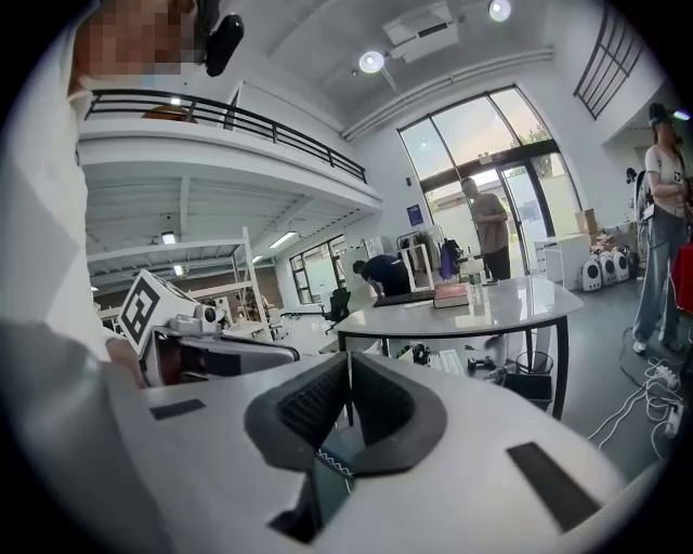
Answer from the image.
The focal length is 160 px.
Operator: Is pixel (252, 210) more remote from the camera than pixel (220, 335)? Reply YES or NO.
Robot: YES.
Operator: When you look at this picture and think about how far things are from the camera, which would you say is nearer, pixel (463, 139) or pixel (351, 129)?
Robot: Pixel (463, 139).
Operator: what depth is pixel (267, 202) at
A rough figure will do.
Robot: 2.9 m.
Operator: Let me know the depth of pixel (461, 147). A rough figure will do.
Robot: 2.8 m.
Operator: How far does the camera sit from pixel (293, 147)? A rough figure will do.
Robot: 2.5 m.
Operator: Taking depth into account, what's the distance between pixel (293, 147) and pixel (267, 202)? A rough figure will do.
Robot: 1.2 m.
